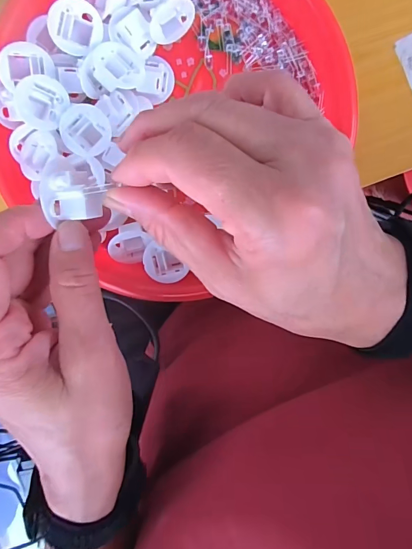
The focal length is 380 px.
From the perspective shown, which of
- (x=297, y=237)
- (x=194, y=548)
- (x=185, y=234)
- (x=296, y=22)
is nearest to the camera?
(x=297, y=237)

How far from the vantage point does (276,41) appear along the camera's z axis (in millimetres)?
246

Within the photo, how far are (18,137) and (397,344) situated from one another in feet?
0.835

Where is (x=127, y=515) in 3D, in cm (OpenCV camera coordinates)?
(-4.0, 12.3, 21.8)

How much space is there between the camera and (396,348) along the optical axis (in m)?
0.173

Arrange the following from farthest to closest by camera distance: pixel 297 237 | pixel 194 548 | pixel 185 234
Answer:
pixel 194 548 > pixel 185 234 > pixel 297 237

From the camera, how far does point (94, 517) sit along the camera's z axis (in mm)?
198

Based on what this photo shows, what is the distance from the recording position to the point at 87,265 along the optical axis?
17.2 cm

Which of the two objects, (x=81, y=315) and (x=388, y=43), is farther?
(x=388, y=43)

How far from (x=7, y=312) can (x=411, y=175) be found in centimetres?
43.2

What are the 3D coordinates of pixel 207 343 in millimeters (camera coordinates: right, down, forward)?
(2, 52, 309)

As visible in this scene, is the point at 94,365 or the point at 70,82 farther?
the point at 70,82

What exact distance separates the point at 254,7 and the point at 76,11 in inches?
4.61

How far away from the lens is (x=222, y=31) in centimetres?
24.6

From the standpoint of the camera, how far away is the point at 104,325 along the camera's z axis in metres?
0.172

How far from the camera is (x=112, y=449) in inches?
7.27

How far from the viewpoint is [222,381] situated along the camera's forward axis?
276mm

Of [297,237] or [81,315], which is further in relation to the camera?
[81,315]

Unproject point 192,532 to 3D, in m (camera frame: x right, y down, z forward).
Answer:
(-0.006, 0.121, 0.201)

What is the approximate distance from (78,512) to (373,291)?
0.552 ft

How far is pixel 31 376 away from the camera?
0.518ft

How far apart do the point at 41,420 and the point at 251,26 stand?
0.851 feet

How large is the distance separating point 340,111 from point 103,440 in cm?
23.6
